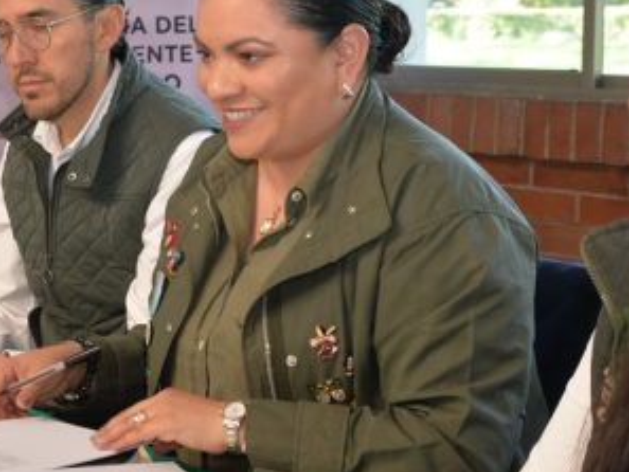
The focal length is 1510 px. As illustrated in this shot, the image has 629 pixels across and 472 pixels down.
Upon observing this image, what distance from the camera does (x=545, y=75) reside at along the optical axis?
4024 mm

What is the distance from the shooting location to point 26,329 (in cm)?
283

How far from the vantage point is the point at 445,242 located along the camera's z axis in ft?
6.13

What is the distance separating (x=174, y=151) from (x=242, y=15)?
65 centimetres

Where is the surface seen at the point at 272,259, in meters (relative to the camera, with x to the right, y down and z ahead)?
(-0.06, 0.03, 1.97)

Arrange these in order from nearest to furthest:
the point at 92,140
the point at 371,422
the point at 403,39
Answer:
the point at 371,422, the point at 403,39, the point at 92,140

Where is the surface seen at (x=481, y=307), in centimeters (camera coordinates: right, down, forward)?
(19, 9, 184)

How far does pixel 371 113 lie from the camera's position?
6.63 ft

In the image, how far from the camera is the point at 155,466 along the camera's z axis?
1775 mm

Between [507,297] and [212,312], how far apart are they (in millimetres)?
415

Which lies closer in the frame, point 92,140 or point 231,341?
point 231,341

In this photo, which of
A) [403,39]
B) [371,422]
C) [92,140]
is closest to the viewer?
[371,422]

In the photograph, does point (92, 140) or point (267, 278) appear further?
point (92, 140)

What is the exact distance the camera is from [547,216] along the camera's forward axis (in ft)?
13.0

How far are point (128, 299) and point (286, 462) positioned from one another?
2.84 ft

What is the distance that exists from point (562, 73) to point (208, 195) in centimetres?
202

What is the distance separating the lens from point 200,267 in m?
2.12

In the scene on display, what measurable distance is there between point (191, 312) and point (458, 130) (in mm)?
2118

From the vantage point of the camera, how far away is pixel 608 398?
1.48m

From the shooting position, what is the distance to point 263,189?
2.10 metres

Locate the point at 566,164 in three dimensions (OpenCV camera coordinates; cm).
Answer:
(61, -17, 389)

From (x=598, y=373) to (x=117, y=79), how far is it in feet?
4.63
